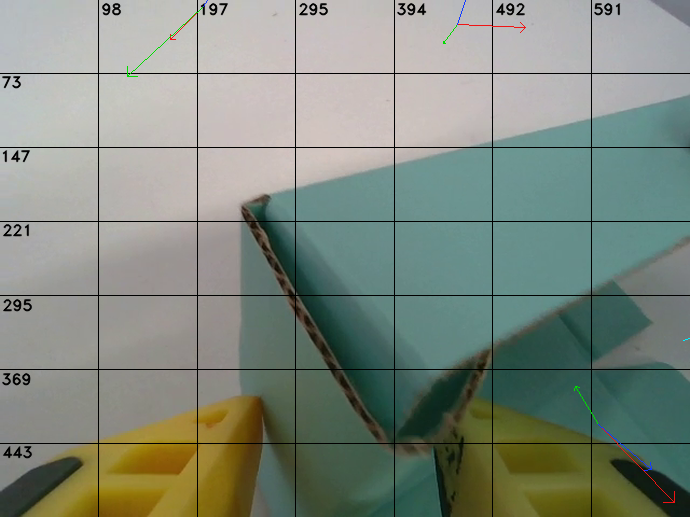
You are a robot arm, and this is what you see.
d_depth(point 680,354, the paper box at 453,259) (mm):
139
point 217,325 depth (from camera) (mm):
154
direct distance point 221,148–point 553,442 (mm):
180
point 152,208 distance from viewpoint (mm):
173
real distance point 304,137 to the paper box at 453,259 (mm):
168
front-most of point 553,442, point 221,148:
point 553,442
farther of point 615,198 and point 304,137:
point 304,137
